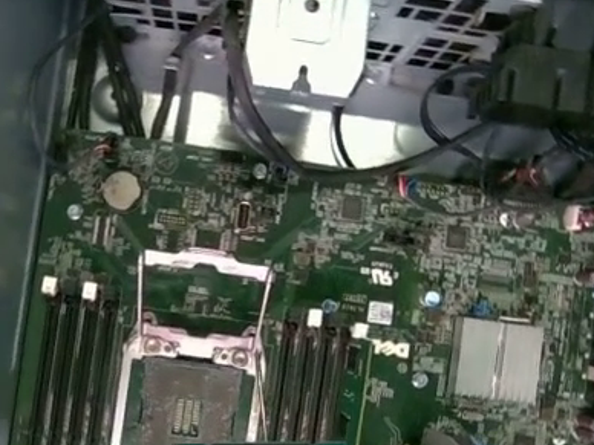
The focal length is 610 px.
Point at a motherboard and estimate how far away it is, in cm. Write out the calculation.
Position in the image: (222, 298)
Edge pixels: (24, 348), (585, 380)
Span in pixels = √((585 − 24)² + (380 − 348)²) = 562 px
True span ≈ 30.1 cm
Depth = focal length × true span / span in pixels = 610 × 30.1 / 562 = 32.7 cm
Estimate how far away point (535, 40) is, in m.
0.252
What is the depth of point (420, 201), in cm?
32.7
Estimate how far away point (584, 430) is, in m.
0.321
